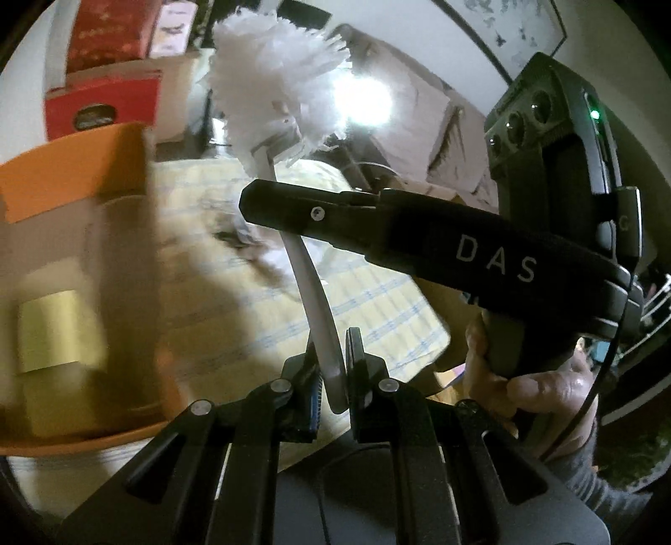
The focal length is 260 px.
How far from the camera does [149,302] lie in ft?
0.659

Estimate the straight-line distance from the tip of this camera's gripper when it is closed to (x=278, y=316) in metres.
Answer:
0.145

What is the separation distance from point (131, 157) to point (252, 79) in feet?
0.712

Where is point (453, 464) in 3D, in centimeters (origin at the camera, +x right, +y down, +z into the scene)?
(3.5, 5.6, 5.3)

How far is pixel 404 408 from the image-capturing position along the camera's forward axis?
0.067 meters

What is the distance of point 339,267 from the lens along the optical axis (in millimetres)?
344

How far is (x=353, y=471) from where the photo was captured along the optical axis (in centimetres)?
20.0

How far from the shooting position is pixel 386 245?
80mm

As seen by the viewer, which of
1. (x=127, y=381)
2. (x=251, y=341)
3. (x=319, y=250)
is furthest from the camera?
(x=319, y=250)

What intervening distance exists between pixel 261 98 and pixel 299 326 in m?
0.218

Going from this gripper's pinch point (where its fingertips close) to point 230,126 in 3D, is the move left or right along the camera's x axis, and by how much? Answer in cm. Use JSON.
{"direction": "left", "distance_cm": 6.0}

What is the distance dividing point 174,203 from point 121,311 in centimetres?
15.6

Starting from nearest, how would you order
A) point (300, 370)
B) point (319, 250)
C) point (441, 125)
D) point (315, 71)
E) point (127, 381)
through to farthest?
1. point (300, 370)
2. point (315, 71)
3. point (127, 381)
4. point (319, 250)
5. point (441, 125)

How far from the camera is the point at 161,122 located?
1.599 ft

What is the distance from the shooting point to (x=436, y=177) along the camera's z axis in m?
1.309

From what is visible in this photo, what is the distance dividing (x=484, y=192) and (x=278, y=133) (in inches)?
76.92

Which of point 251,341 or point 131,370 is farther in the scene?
point 251,341

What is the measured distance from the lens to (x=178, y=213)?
0.891 feet

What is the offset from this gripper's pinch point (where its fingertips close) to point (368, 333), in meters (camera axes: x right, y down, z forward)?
(0.040, 0.038, 0.172)

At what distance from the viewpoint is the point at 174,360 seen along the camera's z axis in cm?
18.7

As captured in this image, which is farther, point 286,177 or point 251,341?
point 286,177

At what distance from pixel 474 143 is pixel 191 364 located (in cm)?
174.0

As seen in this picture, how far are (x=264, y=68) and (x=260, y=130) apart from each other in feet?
0.127

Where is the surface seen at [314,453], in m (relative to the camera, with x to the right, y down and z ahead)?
(-0.019, 0.170, 0.198)

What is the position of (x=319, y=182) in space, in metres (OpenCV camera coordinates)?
(-0.027, -0.161, 0.436)

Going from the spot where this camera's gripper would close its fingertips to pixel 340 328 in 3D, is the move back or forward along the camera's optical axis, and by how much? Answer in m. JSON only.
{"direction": "forward", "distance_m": 0.159}

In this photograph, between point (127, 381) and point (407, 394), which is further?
point (127, 381)
